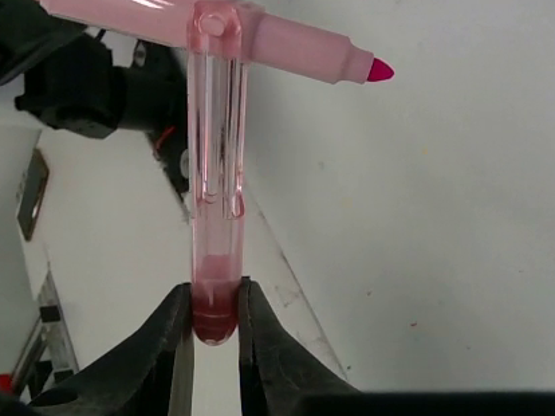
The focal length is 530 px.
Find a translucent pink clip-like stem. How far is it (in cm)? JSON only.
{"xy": [221, 20], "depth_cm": 12.3}
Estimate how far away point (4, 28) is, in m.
0.20
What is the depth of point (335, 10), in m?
0.37
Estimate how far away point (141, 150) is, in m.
0.62
